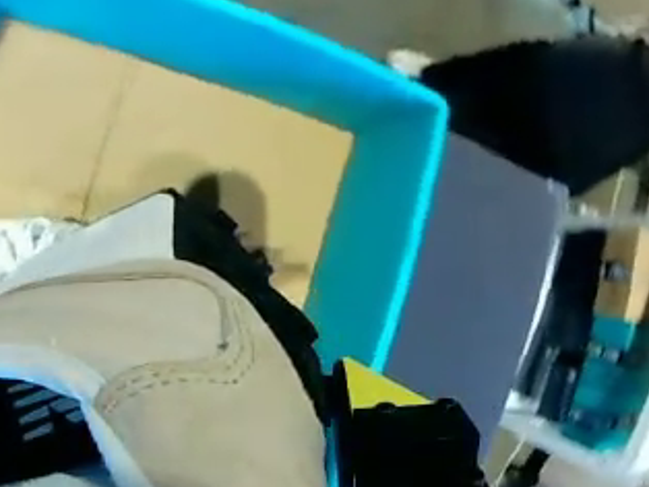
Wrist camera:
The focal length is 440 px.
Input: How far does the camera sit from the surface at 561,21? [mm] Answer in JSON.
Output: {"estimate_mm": 1577}
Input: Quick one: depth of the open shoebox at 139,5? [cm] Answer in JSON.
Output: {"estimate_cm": 22.9}
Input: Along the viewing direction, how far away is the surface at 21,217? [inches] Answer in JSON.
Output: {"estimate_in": 11.7}
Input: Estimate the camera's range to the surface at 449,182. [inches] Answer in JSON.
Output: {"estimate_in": 18.1}
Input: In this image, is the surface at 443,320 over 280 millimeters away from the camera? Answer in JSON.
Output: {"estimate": true}
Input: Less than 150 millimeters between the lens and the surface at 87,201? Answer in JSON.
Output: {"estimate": false}
